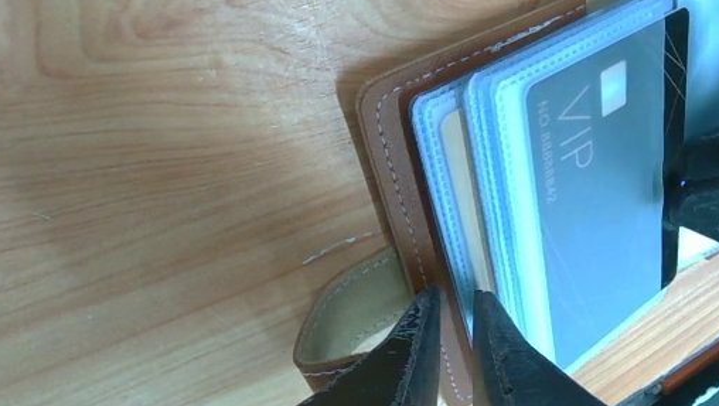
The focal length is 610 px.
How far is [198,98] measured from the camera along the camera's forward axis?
11.3 cm

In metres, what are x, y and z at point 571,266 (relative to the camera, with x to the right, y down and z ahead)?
(0.054, 0.016, 0.150)

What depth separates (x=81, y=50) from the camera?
4.09 inches

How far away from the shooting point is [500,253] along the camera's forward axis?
0.462 feet

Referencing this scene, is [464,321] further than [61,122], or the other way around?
[464,321]

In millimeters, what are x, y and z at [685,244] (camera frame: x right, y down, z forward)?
(102, 13, 179)

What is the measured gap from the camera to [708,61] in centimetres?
14.2

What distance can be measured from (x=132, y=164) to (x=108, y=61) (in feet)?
0.058

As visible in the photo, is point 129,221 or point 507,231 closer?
point 129,221

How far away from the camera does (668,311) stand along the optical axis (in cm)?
20.8

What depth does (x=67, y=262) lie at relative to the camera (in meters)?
0.116

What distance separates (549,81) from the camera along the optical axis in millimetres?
125

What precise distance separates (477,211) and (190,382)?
7.2 cm

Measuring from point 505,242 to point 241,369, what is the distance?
6.6cm

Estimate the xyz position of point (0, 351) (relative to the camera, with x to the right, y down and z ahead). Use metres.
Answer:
(-0.062, 0.026, 0.117)

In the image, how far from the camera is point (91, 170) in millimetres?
111

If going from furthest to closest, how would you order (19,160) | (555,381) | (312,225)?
1. (312,225)
2. (19,160)
3. (555,381)

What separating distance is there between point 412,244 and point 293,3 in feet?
0.185

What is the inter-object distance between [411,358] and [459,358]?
0.068m

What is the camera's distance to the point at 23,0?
99 millimetres

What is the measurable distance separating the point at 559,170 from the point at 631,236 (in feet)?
0.128

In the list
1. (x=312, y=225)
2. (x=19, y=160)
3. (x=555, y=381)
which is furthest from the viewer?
(x=312, y=225)

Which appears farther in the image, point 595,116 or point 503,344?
point 595,116
